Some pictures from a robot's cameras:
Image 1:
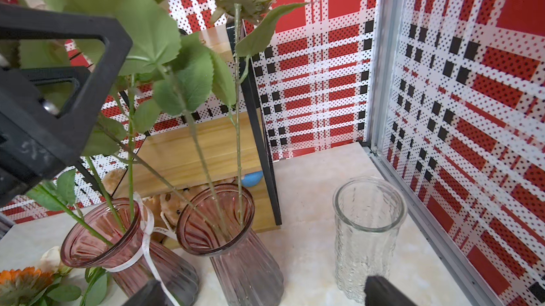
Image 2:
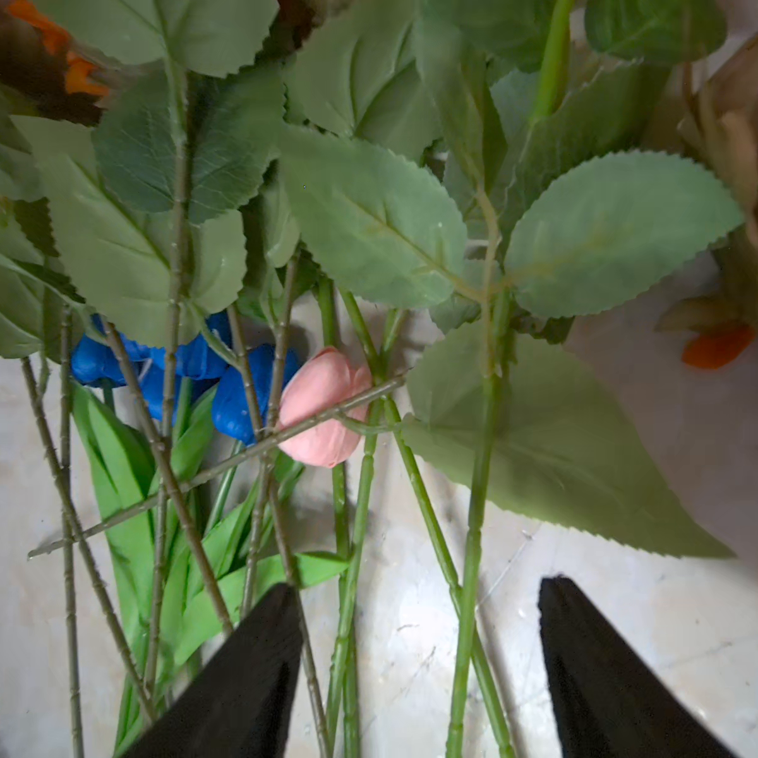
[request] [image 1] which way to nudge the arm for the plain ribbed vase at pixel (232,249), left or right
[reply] Left.
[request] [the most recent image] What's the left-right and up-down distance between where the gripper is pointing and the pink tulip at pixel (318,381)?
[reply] 3.8 cm to the left, 1.4 cm up.
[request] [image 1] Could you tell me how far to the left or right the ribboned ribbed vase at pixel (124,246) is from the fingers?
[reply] 17.4 cm to the left.
